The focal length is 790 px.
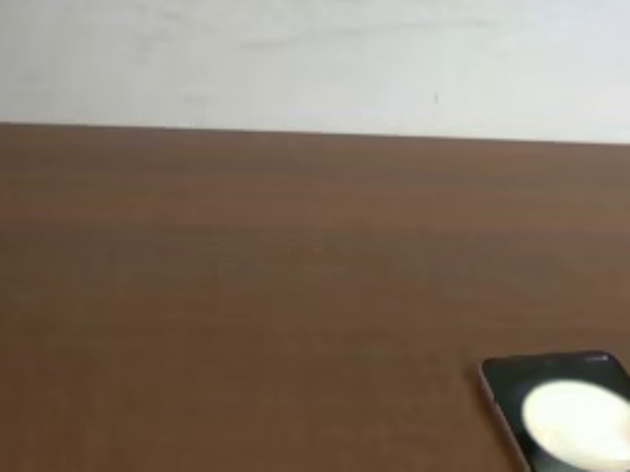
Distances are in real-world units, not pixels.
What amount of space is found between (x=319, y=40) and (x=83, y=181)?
19.9 centimetres

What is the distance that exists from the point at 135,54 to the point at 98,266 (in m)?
0.204

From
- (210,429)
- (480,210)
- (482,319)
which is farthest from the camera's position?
(480,210)

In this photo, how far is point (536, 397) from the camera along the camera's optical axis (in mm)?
359

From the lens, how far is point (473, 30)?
0.585 m

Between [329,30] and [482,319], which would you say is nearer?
[482,319]

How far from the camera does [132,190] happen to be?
0.525m

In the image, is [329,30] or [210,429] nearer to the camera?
[210,429]

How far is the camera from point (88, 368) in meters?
0.371

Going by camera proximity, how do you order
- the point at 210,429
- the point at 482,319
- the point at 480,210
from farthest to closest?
the point at 480,210 > the point at 482,319 > the point at 210,429

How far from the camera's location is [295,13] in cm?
57.3

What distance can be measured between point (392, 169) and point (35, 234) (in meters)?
0.250

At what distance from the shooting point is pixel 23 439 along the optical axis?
12.95 inches

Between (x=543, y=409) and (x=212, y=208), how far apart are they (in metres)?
0.250

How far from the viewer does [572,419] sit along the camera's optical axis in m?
0.347

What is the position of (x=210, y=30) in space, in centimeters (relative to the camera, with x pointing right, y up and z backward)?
(-7.6, 14.9, -57.6)

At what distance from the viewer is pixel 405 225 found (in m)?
0.506

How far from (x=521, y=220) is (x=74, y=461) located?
0.322 metres

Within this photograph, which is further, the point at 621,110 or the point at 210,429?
the point at 621,110

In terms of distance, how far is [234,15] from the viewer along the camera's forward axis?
0.572 meters

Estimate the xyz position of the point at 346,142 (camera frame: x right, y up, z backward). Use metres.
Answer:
(0.024, 0.072, -0.613)

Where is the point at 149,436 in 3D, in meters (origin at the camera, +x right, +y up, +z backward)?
(-0.070, -0.085, -0.334)

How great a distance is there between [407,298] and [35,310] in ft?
0.645
